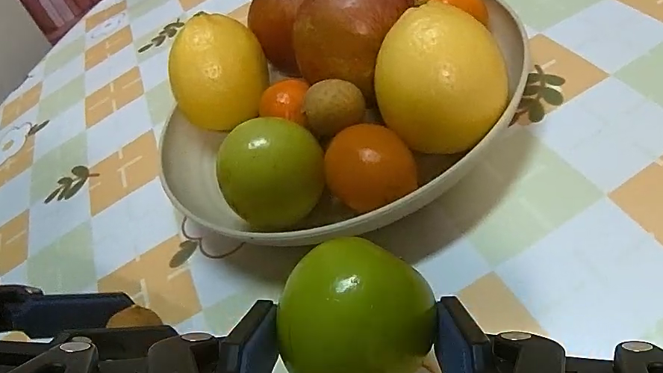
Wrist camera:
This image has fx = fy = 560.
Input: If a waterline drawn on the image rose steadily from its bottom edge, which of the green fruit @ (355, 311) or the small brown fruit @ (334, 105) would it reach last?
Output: the small brown fruit
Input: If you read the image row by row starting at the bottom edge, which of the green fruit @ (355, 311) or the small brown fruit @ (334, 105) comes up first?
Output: the green fruit
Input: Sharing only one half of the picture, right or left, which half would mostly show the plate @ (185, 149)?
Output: left
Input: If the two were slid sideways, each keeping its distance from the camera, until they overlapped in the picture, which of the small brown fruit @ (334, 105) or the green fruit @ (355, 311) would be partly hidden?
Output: the small brown fruit
